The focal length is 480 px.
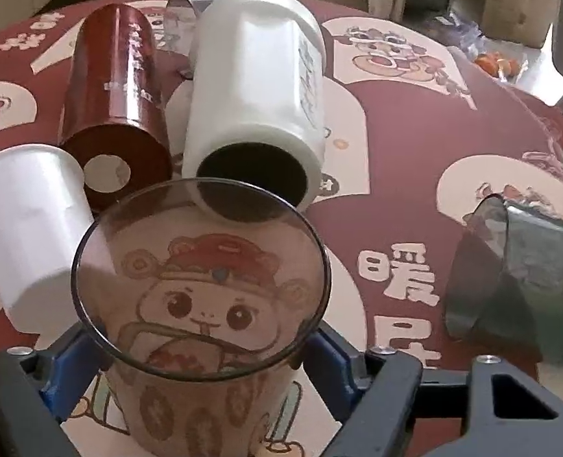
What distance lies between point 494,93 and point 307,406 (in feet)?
1.150

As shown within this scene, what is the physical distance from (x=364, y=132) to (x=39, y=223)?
0.754 feet

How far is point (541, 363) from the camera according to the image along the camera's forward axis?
0.212 m

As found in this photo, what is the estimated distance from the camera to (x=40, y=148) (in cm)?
19.0

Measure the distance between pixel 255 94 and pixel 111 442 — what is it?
0.162 metres

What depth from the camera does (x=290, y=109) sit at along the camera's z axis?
0.717 ft

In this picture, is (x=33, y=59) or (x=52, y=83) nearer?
(x=52, y=83)

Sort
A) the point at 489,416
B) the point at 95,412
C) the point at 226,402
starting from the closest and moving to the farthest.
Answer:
the point at 489,416
the point at 226,402
the point at 95,412

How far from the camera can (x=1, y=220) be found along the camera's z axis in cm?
17.0

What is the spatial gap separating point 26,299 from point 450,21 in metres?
1.738

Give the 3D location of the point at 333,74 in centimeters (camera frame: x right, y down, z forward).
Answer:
(4.6, -12.7, 38.9)

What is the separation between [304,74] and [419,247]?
11.1 cm

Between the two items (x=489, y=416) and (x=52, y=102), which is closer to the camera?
(x=489, y=416)

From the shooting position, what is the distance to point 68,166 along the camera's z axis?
199 millimetres

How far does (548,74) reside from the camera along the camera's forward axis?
1.515 meters

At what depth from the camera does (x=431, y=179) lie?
303 millimetres

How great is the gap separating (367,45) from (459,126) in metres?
0.143

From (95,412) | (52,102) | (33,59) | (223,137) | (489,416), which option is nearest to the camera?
(489,416)

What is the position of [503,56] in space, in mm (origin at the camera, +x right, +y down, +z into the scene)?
(800, -583, 1502)

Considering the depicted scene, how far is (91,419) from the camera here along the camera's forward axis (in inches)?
6.68

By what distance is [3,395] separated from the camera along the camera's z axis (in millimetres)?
73

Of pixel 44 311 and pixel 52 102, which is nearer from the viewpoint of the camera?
pixel 44 311

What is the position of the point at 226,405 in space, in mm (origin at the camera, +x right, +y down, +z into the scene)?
(-13, 44, 113)
